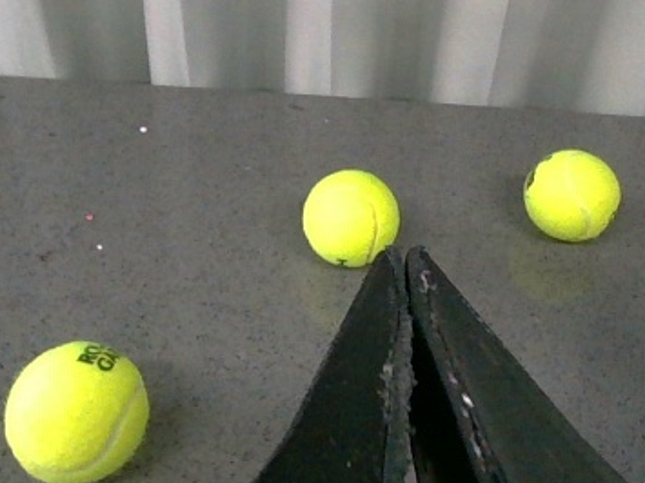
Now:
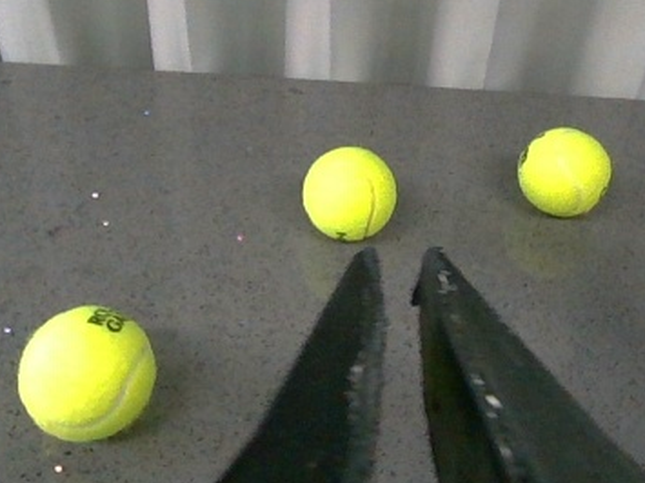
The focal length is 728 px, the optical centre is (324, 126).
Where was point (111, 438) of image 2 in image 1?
[101, 481]
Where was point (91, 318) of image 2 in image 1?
[81, 356]
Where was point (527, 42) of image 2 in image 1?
[533, 57]
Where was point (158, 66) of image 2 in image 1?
[156, 80]
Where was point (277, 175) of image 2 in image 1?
[276, 196]
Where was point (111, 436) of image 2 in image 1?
[101, 480]
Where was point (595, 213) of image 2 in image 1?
[603, 237]
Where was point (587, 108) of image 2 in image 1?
[594, 125]
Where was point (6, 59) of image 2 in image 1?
[0, 72]
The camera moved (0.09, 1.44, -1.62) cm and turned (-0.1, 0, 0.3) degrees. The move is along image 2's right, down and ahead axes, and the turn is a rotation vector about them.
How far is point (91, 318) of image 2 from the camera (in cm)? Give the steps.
In image 1: (81, 356)
Lens distortion: small
With the camera's turn undone = (81, 356) rotated by (0.1, 0, -0.3) degrees = (82, 356)
Parallax in y = 356 - 318 = 38 px
Pixels from centre = 356 - 126 = 230 px
Depth = (focal length * move down - pixels from centre * move ahead) / parallax = (728 * 1.44 - 230 * (-1.62)) / 38 = (1048.32 - (-372.6)) / 38 = 1420.92 / 38 = 37.4 cm
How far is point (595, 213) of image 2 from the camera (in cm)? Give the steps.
In image 1: (603, 237)
Lens distortion: small
With the camera's turn undone = (603, 237) rotated by (0.1, 0, -0.3) degrees = (604, 234)
Parallax in y = 234 - 213 = 21 px
Pixels from centre = 234 - 126 = 108 px
Depth = (focal length * move down - pixels from centre * move ahead) / parallax = (728 * 1.44 - 108 * (-1.62)) / 21 = (1048.32 - (-174.96)) / 21 = 1223.28 / 21 = 58.3 cm
